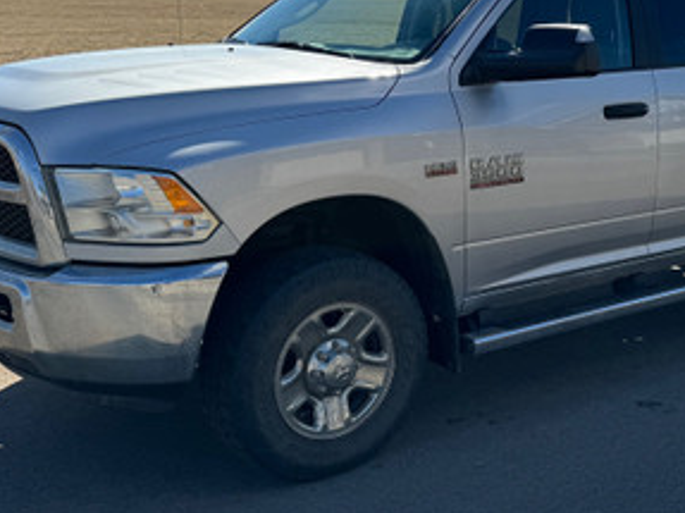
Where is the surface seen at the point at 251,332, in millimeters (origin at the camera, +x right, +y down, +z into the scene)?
(-299, 256, 3931)

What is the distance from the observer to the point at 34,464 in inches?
176

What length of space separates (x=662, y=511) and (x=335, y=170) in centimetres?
165

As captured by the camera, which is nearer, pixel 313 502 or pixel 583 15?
pixel 313 502

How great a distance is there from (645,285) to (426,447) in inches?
60.6

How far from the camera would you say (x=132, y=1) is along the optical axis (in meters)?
73.1

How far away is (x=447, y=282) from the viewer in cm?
443

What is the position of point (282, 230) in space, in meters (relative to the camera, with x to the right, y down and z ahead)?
(-0.21, -0.10, 4.26)

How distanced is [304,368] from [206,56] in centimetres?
143

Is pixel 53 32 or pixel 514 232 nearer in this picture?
pixel 514 232

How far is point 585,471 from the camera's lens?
4.23m

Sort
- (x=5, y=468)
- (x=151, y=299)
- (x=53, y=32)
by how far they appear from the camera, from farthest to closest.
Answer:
(x=53, y=32), (x=5, y=468), (x=151, y=299)

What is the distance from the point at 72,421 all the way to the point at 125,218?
146 cm

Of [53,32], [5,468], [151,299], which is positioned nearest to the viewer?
[151,299]

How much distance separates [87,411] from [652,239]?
259 cm

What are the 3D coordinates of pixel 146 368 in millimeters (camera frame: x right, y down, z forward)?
(-621, 359, 3810)

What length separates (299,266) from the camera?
406 centimetres

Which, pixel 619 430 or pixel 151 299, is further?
pixel 619 430

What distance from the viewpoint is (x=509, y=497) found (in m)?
4.05

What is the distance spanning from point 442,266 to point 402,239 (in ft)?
0.63

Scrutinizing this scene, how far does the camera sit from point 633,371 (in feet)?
17.4

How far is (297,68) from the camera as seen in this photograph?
14.2ft

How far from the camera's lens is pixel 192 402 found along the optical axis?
4.26 m
